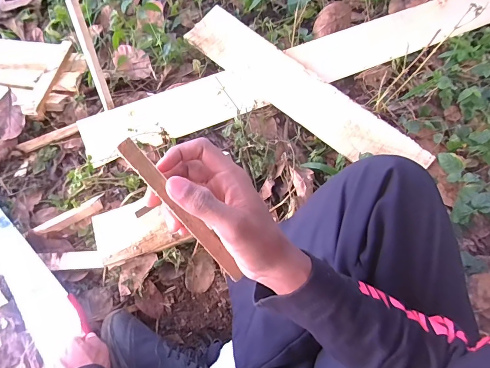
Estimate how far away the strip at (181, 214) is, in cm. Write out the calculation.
Edge pixels: (121, 142), (241, 278)
Real size ≈ 14.7 cm
Size in the image = √((241 - 121)² + (278 - 142)²) = 181 px
Focal length ≈ 340 px
Distance from the camera = focal length · real size / size in the image = 340 · 14.7 / 181 = 27.6 cm
